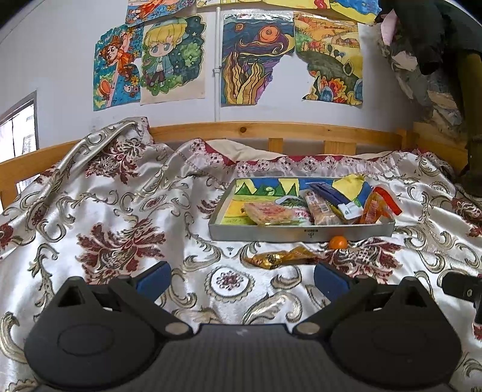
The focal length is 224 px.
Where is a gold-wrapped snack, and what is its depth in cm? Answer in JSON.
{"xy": [278, 258], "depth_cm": 33.2}
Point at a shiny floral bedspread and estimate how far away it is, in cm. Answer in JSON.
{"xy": [120, 217], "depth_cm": 41.5}
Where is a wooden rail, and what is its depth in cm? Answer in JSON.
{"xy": [271, 129], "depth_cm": 69.1}
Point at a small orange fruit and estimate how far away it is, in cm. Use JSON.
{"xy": [338, 242], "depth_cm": 35.1}
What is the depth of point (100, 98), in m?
0.714
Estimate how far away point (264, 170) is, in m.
0.642
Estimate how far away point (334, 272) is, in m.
0.117
